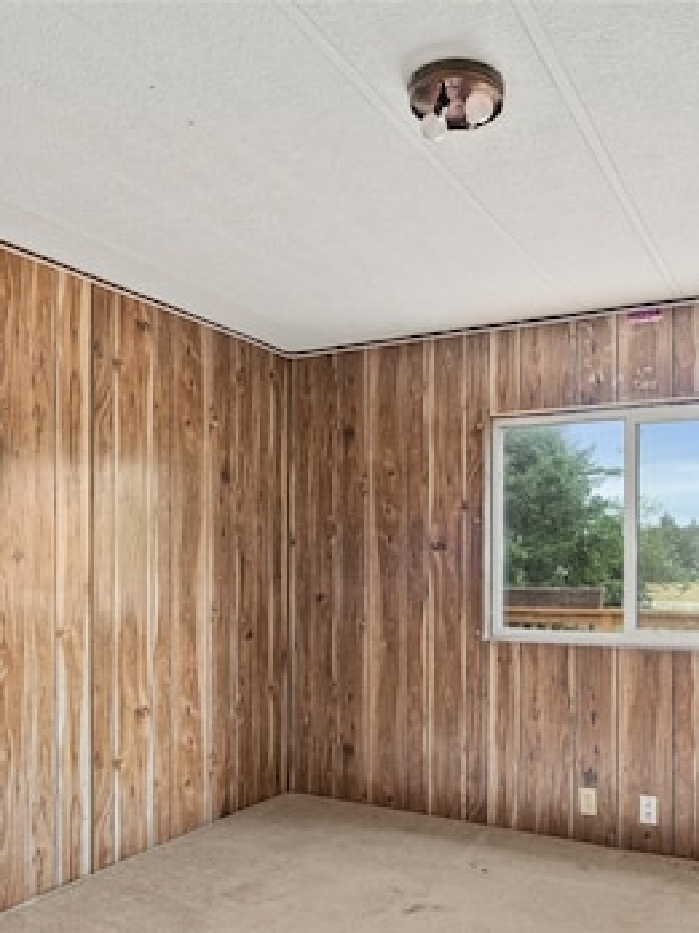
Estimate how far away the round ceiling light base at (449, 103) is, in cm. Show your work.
Edge pixels: (407, 98), (505, 98)
True size ≈ 22.3 cm
Size in pixels = 505 − 407 = 98 px
Focal length ≈ 780 px
Depth = focal length × true size / size in pixels = 780 × 22.3 / 98 = 177.5 cm
